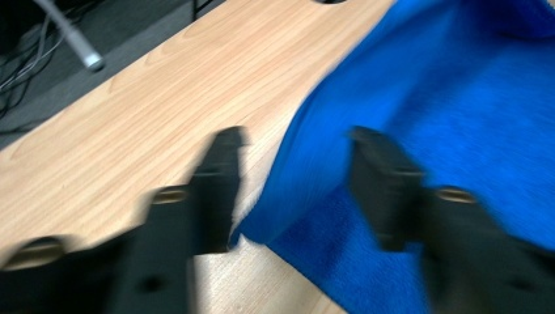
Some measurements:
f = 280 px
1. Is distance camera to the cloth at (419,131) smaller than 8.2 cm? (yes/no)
No
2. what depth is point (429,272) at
Around 7.2 cm
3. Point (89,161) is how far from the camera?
Around 21.4 cm
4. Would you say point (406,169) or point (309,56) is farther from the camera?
Point (309,56)
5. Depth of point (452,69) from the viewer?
Around 20.9 cm
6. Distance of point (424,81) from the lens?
Around 20.4 cm
